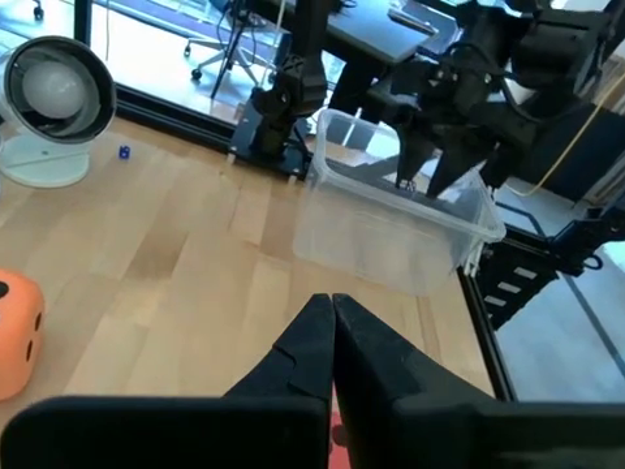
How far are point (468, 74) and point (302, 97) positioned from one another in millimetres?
270

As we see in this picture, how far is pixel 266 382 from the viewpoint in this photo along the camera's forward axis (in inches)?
2.46

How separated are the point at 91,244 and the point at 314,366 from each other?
46.8cm

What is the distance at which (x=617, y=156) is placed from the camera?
11.599ft

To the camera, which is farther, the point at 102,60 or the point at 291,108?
the point at 291,108

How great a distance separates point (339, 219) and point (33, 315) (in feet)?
1.165

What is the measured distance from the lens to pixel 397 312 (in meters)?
0.585

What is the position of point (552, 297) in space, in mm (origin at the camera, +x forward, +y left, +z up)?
(2613, -1444, -382)

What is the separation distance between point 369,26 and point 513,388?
40.09 inches

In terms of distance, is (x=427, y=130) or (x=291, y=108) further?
(x=291, y=108)

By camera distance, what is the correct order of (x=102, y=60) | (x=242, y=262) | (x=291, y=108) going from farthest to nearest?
1. (x=291, y=108)
2. (x=242, y=262)
3. (x=102, y=60)

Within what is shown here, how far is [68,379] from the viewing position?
0.349 m

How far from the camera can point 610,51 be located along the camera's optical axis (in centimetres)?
58.5

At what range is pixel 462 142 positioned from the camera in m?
0.500

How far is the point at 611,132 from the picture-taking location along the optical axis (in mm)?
3451

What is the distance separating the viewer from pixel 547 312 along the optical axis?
2.465 m

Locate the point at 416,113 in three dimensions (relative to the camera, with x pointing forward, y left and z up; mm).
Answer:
(512, -122, 144)
